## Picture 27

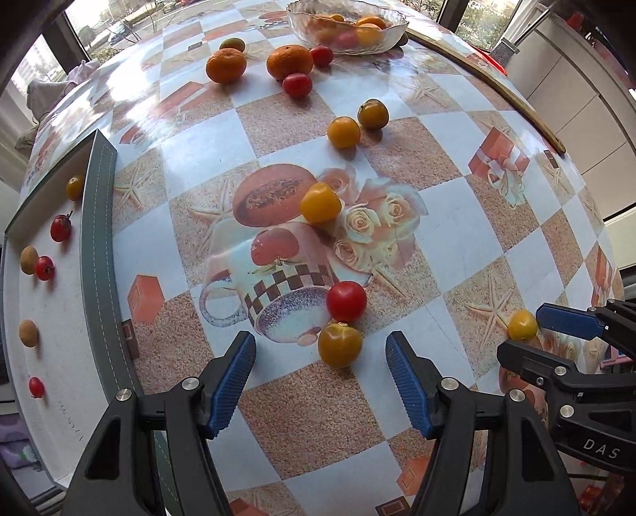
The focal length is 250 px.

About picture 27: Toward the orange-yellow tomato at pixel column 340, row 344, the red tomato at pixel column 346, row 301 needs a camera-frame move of 0.3 cm left, 1.9 cm down and 0.5 cm back.
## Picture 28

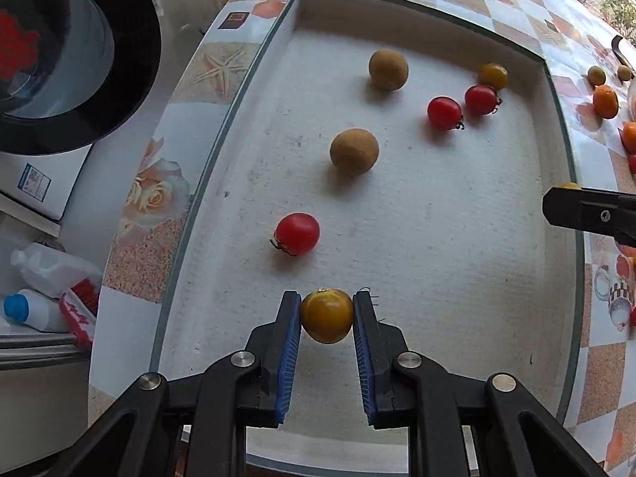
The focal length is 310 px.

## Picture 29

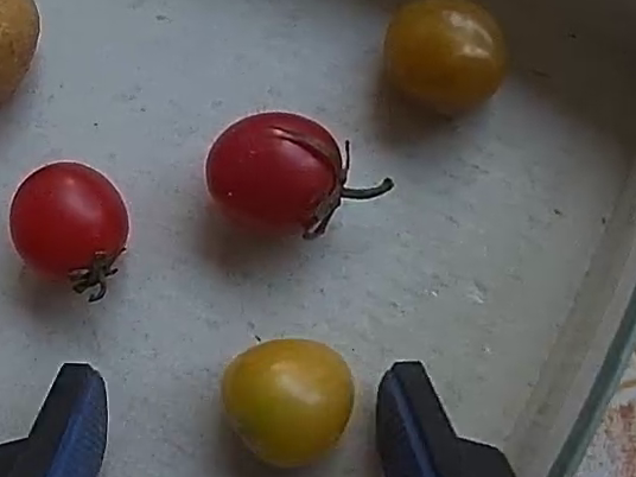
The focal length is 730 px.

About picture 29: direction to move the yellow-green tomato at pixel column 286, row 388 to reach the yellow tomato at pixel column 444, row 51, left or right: right
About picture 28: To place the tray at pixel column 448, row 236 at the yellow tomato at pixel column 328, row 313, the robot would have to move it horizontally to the left in the image.
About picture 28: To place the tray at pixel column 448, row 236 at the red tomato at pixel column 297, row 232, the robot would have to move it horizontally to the left in the image.
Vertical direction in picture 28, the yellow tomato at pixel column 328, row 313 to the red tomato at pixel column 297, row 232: up.
